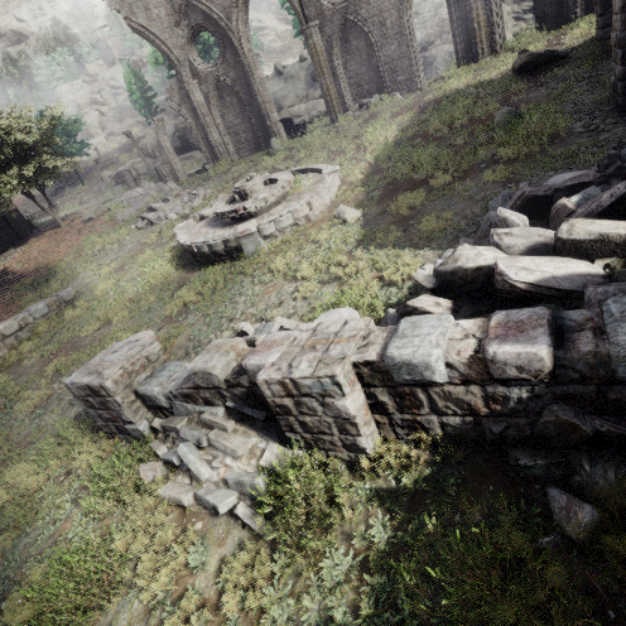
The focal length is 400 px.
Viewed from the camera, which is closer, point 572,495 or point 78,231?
point 572,495

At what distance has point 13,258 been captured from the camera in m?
27.1

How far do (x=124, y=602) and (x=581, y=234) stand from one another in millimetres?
7781

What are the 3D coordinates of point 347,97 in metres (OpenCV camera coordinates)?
(2.00, -11.68, 22.50)

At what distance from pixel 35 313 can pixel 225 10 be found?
59.3 feet

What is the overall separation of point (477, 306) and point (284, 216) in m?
7.61

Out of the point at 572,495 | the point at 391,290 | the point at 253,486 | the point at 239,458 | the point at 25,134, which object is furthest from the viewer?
the point at 25,134

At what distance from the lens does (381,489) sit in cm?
504

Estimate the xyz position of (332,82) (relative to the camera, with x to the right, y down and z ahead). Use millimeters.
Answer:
(1166, -12370, 22367)

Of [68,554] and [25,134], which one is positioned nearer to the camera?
[68,554]

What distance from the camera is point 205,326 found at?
10.7 meters

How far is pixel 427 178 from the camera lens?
11.6m

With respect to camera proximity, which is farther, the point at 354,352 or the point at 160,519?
the point at 160,519

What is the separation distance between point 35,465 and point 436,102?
1811 centimetres

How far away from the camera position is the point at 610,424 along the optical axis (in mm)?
3790

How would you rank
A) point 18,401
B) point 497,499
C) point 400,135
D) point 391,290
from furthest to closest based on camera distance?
point 400,135 → point 18,401 → point 391,290 → point 497,499

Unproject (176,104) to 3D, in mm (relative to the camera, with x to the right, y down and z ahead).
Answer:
(-8081, -12473, 25628)

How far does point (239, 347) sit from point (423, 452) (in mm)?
3281

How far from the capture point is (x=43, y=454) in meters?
8.90

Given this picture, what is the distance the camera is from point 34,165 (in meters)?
26.5

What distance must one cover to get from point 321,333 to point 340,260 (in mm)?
4301

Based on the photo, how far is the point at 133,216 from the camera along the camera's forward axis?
24216 millimetres

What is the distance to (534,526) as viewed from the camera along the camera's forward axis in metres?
3.93
